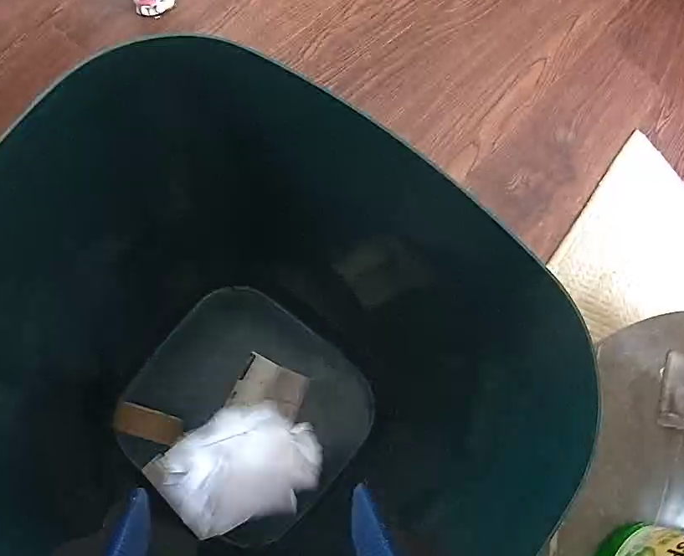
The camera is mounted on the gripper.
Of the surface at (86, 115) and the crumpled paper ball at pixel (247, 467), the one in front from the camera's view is the surface at (86, 115).
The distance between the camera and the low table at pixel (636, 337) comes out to 315 millimetres.
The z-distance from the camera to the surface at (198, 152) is 226 millimetres.
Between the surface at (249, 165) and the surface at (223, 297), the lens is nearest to the surface at (249, 165).
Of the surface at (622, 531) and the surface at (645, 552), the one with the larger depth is the surface at (622, 531).
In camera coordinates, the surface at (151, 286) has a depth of 334 millimetres.
